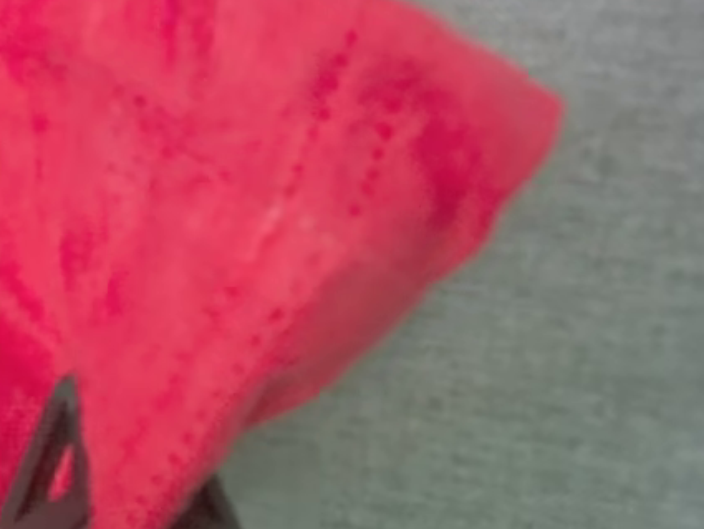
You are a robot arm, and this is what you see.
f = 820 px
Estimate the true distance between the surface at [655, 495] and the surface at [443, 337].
32 mm.
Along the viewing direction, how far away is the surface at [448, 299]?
113 mm.
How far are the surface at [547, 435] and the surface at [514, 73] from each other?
45 mm.
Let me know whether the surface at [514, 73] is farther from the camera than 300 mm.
No.
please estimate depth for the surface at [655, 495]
114 mm.
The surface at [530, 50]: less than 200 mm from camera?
Yes.
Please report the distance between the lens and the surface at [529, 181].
113 mm.
